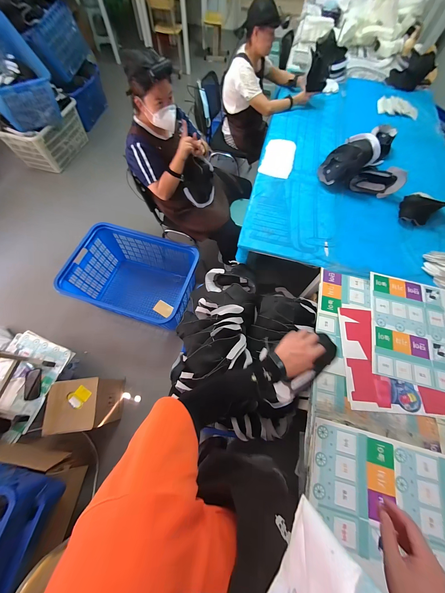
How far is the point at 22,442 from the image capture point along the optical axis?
3.784 feet

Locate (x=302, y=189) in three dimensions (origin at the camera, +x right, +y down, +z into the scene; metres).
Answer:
(0.473, -0.630, 1.230)

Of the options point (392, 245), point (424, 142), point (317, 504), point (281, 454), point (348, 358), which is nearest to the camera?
point (317, 504)

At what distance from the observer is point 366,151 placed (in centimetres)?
104.0

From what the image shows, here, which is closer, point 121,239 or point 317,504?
point 317,504

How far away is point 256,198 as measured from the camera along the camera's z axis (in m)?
1.166

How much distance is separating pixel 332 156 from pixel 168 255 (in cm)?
124.9

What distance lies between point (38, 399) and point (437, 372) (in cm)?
200.0

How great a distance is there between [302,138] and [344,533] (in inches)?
77.50

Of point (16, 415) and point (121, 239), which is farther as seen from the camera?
point (121, 239)

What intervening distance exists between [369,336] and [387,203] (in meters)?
0.784

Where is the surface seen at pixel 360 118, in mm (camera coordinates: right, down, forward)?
(1030, -1328, 1555)

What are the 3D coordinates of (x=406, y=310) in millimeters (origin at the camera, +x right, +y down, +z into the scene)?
(814, 63, 923)

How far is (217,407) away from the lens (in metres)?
0.991

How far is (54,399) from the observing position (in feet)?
3.601

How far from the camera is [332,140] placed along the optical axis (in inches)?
56.61

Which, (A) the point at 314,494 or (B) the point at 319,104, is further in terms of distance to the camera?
(B) the point at 319,104

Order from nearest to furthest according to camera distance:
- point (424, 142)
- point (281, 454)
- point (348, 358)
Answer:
point (348, 358) → point (281, 454) → point (424, 142)

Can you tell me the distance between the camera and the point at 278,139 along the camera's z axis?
142.1cm

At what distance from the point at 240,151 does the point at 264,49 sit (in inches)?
24.34

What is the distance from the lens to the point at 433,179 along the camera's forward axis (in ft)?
4.730

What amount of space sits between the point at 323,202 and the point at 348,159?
0.215 meters

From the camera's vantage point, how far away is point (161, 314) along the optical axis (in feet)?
5.489
